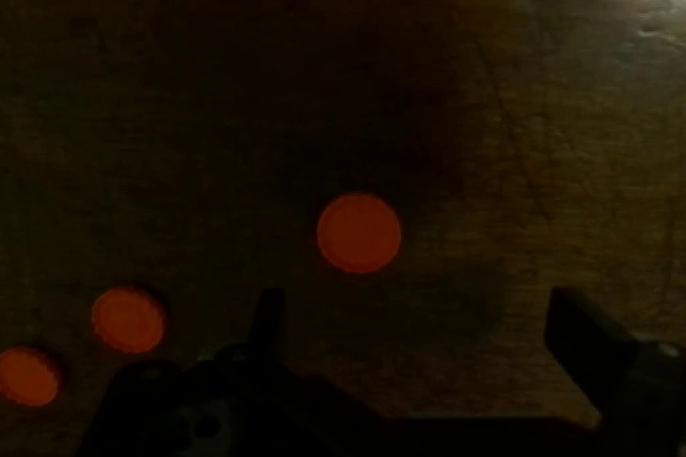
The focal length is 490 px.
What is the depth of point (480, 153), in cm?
17.0
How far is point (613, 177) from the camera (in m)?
0.169
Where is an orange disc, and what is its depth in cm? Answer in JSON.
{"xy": [359, 232], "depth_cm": 18.3}
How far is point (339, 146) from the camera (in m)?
0.174
